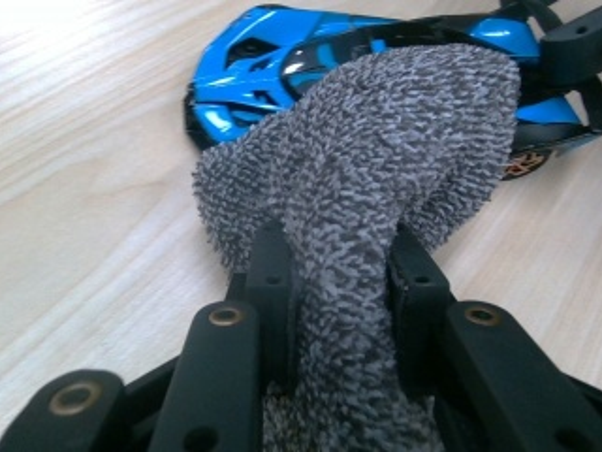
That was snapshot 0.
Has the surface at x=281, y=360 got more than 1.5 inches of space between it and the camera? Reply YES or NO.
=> YES.
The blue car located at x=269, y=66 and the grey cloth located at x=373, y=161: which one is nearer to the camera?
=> The grey cloth.
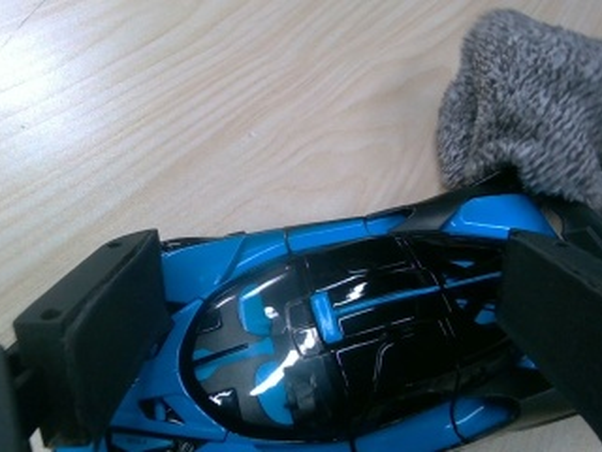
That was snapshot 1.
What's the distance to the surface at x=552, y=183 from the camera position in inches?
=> 4.7 inches.
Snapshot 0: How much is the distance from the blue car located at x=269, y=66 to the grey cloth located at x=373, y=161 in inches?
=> 3.2 inches.
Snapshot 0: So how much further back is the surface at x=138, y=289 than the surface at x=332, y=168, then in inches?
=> 1.8 inches.
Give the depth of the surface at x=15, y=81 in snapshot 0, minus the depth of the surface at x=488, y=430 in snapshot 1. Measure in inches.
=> 2.4 inches.
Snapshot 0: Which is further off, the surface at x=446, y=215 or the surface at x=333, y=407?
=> The surface at x=446, y=215.
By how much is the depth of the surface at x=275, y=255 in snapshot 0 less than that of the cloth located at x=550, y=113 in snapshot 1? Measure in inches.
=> 1.9 inches.
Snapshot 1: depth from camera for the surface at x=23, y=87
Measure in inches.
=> 6.4 inches.
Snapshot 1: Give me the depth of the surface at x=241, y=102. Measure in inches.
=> 6.9 inches.
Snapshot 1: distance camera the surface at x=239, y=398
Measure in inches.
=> 3.1 inches.
